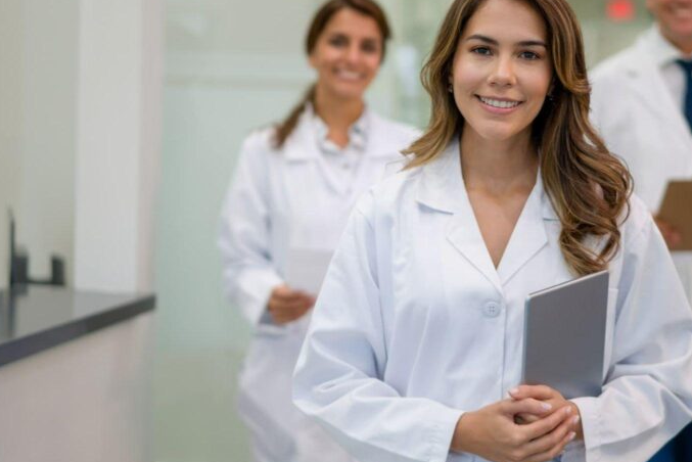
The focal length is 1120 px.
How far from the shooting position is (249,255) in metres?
2.97

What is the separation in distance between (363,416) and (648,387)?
17.5 inches

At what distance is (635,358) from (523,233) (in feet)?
0.90

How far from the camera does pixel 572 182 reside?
1748mm

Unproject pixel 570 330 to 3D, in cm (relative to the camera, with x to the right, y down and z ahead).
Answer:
(32, 14, 160)

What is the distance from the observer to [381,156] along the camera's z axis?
9.75 feet

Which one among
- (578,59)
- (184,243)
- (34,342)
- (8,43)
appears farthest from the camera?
(184,243)

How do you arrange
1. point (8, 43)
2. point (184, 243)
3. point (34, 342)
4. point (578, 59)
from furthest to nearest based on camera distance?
point (184, 243) → point (8, 43) → point (34, 342) → point (578, 59)

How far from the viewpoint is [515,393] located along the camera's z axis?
158cm

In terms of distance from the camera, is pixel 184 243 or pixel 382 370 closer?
pixel 382 370

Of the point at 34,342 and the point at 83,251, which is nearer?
the point at 34,342

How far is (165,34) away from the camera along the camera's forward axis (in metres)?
3.48

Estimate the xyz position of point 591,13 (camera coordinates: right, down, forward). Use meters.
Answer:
(0.81, -0.72, 3.66)

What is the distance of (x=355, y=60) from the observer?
2.97 m

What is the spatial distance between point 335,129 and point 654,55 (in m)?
0.89

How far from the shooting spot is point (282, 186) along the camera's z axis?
295 centimetres

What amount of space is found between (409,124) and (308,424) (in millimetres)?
1435

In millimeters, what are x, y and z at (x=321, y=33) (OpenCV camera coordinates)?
(-67, -536, 3020)

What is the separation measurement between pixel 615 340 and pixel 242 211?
1.41 m

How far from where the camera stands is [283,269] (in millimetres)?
2956

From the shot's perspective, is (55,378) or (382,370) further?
(55,378)

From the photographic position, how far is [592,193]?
1734 mm

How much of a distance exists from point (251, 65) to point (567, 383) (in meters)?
2.34
